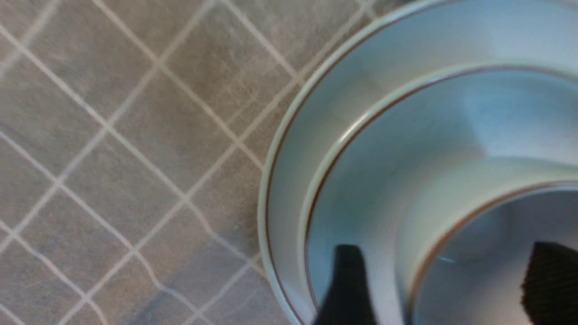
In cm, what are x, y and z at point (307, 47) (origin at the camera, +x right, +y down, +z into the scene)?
(0.5, -5.5, 18.4)

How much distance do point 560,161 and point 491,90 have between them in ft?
0.153

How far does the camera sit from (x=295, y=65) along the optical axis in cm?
18.6

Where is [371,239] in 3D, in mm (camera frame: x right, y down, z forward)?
(36, 33, 194)

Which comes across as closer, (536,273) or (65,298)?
(536,273)

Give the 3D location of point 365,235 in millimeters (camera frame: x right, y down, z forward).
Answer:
(33, 31, 194)

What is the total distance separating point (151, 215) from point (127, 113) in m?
0.053

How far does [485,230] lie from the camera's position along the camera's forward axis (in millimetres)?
191

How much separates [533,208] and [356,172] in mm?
81

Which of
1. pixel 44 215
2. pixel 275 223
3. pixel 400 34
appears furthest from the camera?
pixel 44 215

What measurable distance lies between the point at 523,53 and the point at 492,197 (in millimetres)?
62

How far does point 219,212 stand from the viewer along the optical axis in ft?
0.684

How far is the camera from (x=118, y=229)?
0.214m

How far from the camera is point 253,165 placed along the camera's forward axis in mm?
201

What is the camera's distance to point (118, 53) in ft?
0.619

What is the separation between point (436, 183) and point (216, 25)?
0.402 feet

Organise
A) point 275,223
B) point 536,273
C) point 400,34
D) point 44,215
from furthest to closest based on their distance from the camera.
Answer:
point 44,215 > point 275,223 > point 400,34 > point 536,273

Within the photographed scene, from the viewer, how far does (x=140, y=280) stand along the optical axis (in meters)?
0.221

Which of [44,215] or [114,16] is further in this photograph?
[44,215]

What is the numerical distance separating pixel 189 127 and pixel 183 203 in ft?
0.129

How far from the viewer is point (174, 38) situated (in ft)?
0.608

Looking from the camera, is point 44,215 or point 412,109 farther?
point 44,215

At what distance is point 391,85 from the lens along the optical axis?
7.03 inches
